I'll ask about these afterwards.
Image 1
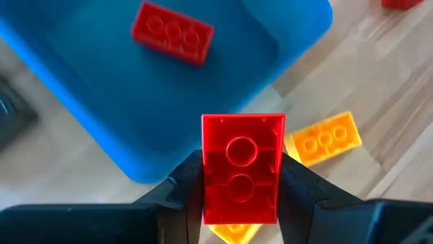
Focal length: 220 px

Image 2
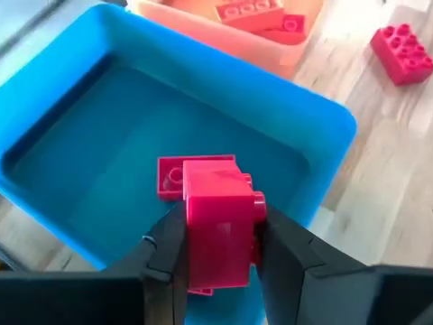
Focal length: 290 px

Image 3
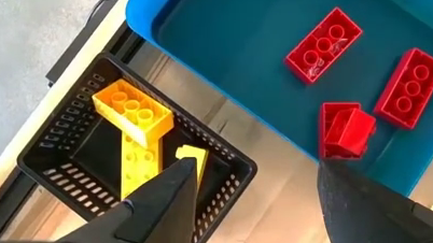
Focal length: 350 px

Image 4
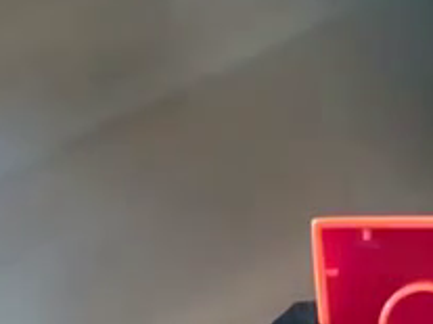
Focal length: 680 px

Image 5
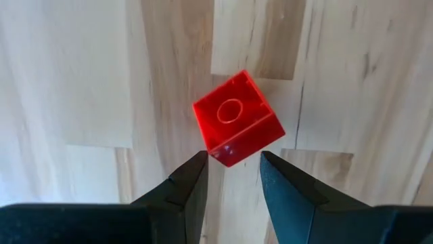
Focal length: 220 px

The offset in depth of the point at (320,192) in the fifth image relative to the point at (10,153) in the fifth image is -7.1 cm.
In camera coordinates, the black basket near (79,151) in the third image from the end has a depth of 32.5 cm.
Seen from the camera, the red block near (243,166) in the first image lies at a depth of 8.6 cm.
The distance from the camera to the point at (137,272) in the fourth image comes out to 14.8 cm.
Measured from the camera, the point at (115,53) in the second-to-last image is 15.1 cm away.
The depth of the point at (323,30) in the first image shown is 16.4 cm.
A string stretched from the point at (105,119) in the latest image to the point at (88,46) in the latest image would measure 4.1 cm.
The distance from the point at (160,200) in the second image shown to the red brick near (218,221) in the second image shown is 17.3 cm.
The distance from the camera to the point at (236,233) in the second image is 8.8 cm.
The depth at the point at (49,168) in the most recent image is 13.9 cm.
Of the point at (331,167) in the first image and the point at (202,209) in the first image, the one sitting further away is the point at (331,167) in the first image.
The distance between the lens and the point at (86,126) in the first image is 13.9 cm.
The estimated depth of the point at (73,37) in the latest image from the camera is 11.4 cm.
